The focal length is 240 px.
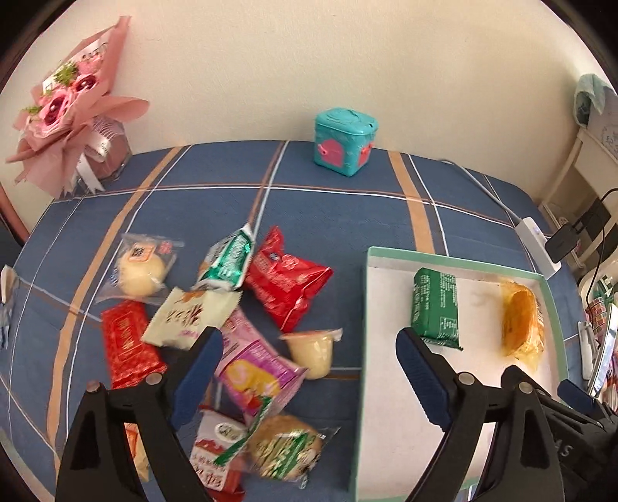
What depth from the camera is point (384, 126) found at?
0.361 meters

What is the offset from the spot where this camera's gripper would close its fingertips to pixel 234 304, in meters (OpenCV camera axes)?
(-0.057, -0.004, 0.047)

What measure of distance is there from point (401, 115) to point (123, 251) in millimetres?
462

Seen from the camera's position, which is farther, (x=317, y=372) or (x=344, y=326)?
(x=344, y=326)

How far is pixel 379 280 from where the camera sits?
0.759 feet

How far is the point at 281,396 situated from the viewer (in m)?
0.146

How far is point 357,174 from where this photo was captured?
0.338 m

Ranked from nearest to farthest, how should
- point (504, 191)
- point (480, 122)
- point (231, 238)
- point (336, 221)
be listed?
1. point (231, 238)
2. point (336, 221)
3. point (480, 122)
4. point (504, 191)

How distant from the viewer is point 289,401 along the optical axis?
16.8cm

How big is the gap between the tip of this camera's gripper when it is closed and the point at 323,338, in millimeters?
44

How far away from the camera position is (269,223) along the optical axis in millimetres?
270

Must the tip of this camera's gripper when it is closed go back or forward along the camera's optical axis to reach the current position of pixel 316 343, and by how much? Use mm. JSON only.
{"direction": "forward", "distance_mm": 36}

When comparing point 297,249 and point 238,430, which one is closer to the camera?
point 238,430

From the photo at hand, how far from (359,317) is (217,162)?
0.325 meters

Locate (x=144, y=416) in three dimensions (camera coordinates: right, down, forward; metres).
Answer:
(-0.048, 0.045, 0.047)

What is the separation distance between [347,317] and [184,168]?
352 millimetres

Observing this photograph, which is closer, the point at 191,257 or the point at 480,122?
the point at 191,257

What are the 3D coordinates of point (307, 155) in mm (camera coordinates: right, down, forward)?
(-1, -180, 362)

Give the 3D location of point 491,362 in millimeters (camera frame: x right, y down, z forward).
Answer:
(195, 103, 180)

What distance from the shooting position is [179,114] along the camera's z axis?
0.342m

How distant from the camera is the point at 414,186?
0.326 meters

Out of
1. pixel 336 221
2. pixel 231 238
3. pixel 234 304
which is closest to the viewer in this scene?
pixel 234 304

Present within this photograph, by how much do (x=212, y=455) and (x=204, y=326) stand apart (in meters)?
0.100

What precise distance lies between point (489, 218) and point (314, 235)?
0.988 feet

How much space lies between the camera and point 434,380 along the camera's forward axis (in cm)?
6.9

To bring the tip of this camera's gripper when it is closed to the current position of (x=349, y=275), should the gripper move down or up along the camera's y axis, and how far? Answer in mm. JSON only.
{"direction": "up", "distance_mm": 25}

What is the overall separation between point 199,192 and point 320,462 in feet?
1.138
